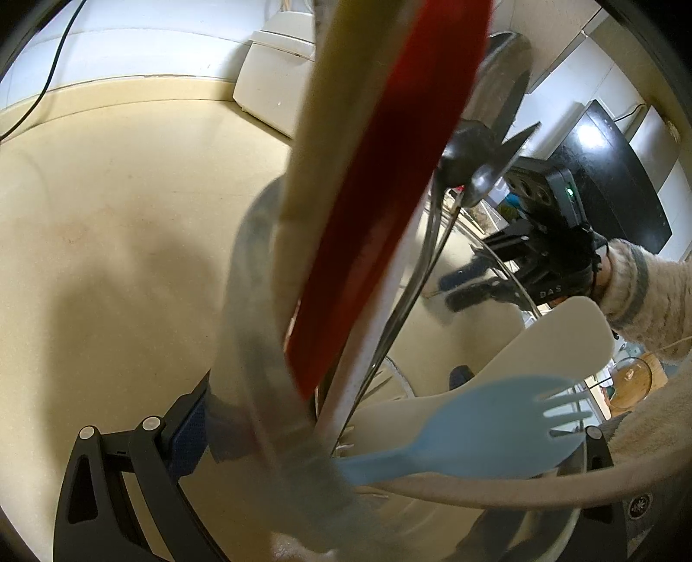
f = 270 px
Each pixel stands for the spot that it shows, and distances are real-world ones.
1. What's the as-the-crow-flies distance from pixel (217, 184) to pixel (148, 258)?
0.104 m
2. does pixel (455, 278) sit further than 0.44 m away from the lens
no
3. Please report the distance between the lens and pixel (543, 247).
0.184 m
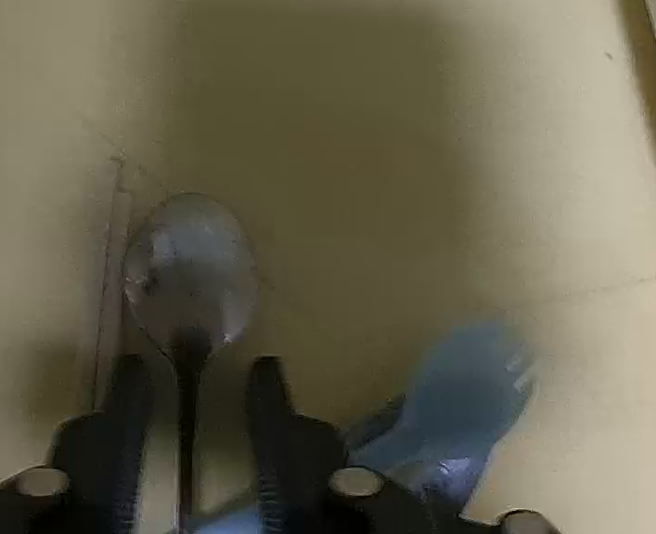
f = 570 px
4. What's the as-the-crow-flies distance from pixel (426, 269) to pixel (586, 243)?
0.057 m
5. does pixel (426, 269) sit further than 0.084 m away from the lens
yes
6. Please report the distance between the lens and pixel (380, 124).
0.150 m
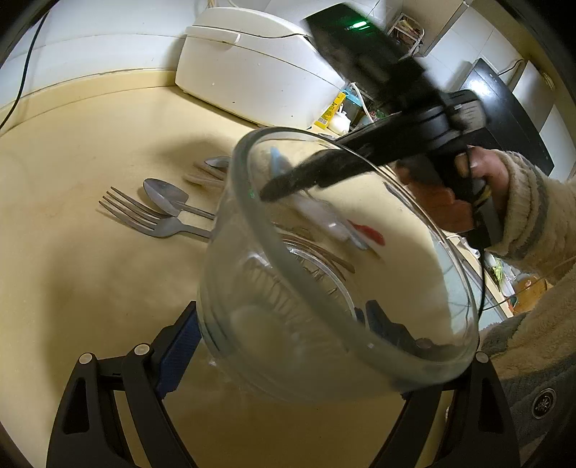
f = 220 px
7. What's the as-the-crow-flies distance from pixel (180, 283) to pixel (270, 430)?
0.102 m
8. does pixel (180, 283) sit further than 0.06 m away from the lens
yes
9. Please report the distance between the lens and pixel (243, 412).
0.091 m
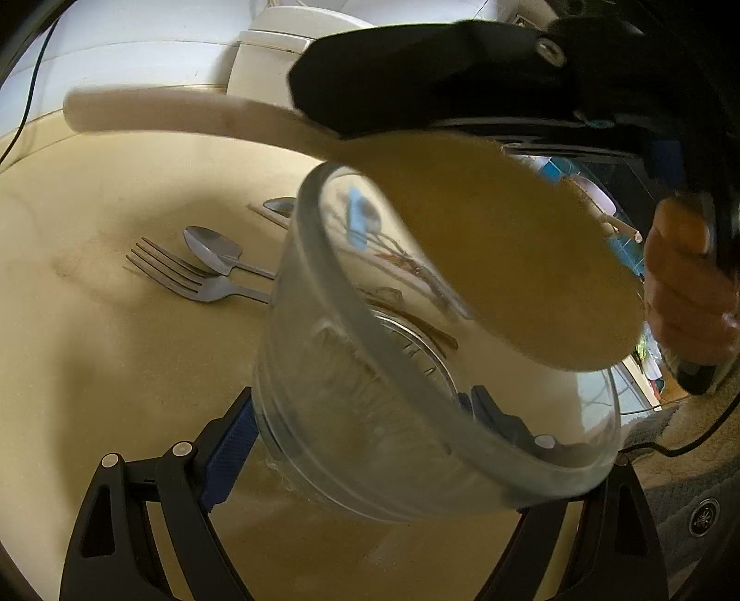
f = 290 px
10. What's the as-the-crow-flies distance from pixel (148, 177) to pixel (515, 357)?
0.380 m
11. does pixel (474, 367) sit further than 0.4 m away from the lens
no
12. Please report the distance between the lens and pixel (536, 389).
0.232 m
